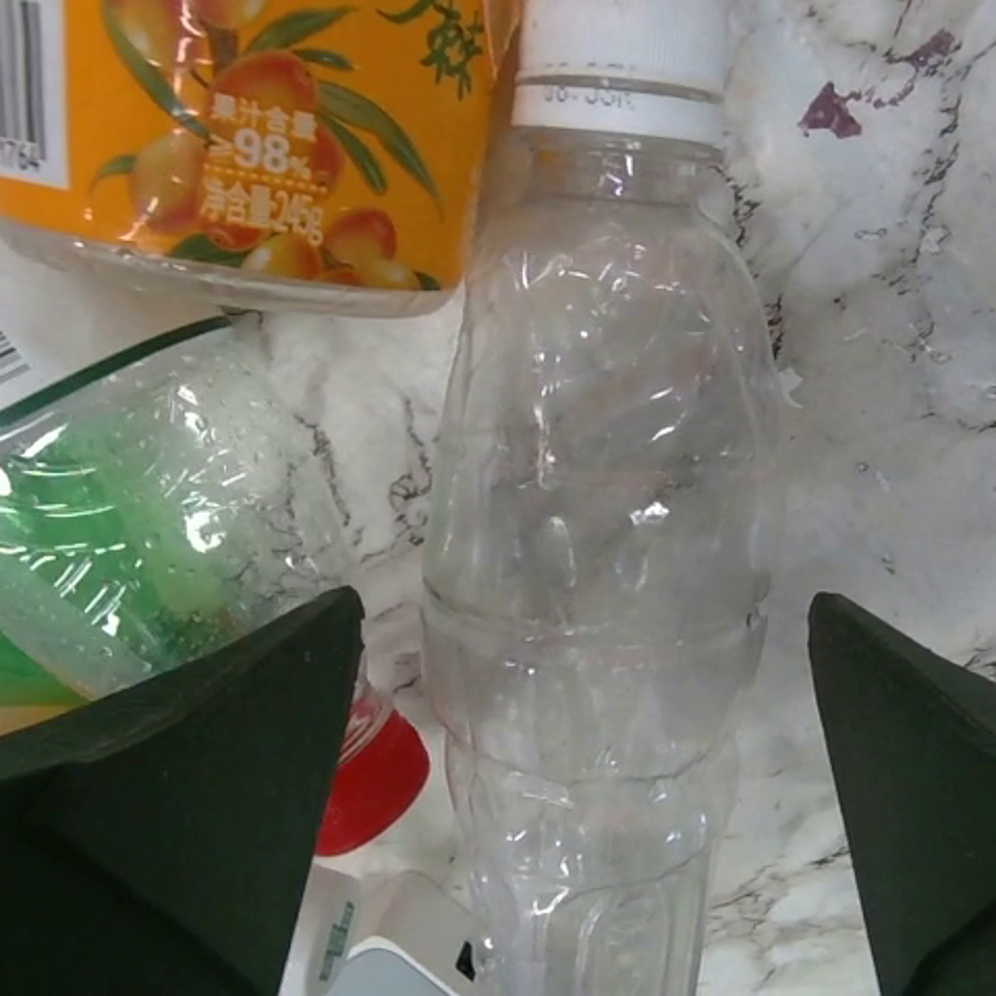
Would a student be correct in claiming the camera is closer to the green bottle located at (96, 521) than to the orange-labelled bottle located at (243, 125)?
No

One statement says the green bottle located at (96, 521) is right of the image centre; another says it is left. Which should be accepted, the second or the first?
The second

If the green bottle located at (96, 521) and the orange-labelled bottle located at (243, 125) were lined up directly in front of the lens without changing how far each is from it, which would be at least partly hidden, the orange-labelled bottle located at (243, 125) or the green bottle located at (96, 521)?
The green bottle

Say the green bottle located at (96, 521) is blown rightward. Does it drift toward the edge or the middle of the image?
The middle

